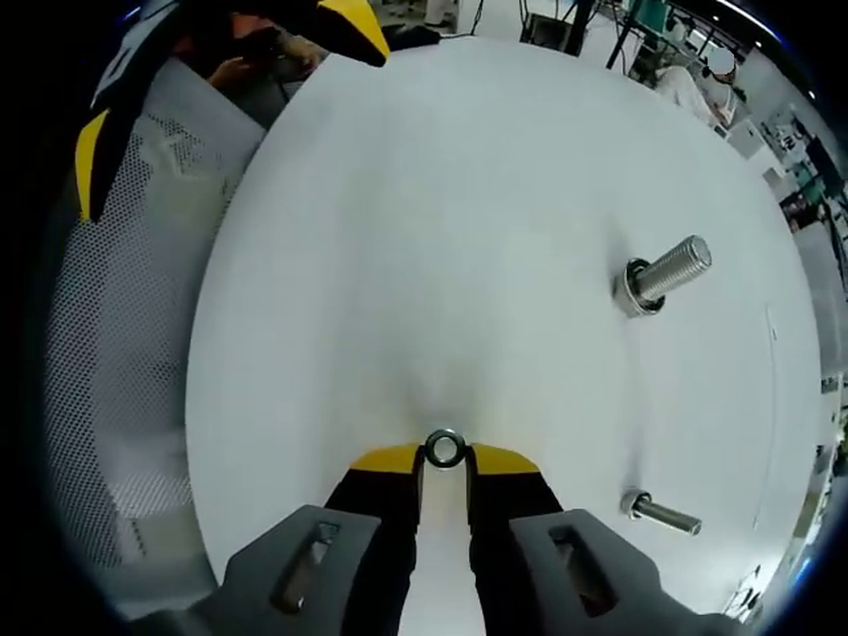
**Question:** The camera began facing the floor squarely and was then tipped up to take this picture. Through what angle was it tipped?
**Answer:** 16°.

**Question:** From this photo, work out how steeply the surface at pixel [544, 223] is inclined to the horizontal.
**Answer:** 0°.

